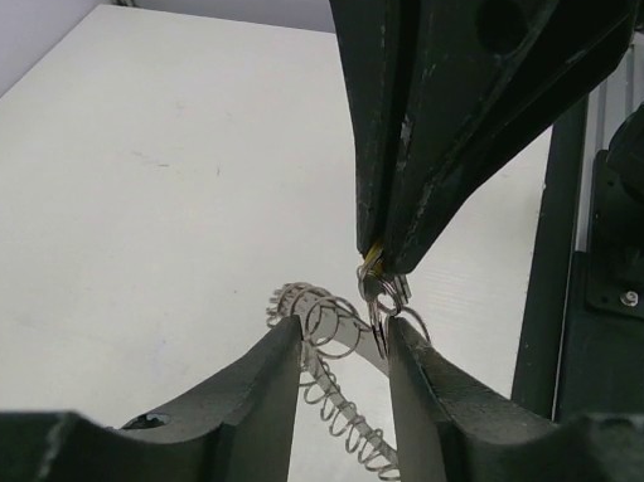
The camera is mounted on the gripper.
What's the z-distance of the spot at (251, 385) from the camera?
about 92 millimeters
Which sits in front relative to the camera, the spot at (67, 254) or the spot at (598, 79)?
the spot at (598, 79)
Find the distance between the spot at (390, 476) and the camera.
about 358 millimeters
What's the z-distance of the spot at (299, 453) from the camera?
about 375 millimeters
